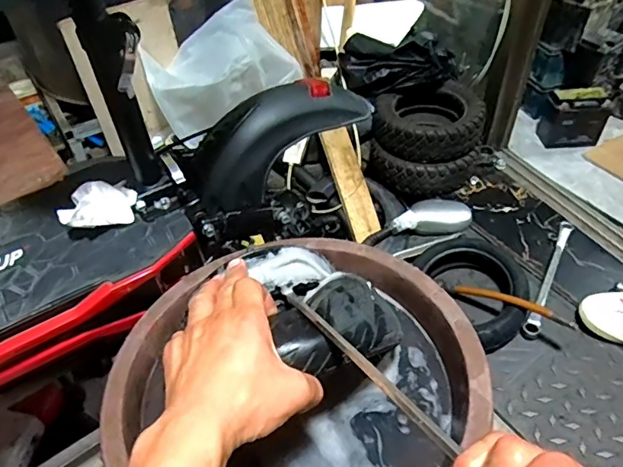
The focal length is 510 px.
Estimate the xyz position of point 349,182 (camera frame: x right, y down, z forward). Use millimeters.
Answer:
(88, -117, 1152)

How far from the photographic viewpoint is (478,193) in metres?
1.208

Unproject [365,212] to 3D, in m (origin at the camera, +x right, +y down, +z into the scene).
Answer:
(0.123, -0.047, 1.145)

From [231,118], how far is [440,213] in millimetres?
594

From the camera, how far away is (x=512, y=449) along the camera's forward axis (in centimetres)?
24.0

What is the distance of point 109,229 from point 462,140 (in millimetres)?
808

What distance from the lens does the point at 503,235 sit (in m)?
1.110

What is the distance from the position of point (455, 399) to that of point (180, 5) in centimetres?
105.7

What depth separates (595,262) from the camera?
3.423 feet

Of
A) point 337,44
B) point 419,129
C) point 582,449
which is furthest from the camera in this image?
point 337,44

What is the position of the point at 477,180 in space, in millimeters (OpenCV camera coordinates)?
(402, -128, 1223)

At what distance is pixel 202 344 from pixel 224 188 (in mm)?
325

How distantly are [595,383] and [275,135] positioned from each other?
2.322 feet

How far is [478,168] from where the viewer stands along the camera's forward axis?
1.240m

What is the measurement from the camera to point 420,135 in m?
1.102

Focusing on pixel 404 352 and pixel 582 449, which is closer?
pixel 404 352

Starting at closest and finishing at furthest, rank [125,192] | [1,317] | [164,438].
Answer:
[164,438]
[1,317]
[125,192]

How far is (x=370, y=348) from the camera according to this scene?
44.1cm

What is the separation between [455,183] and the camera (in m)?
1.181

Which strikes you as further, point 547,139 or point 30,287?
point 547,139

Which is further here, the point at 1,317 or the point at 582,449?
the point at 582,449

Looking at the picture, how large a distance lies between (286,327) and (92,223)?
28.7 centimetres

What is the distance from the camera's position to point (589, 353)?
0.918 meters
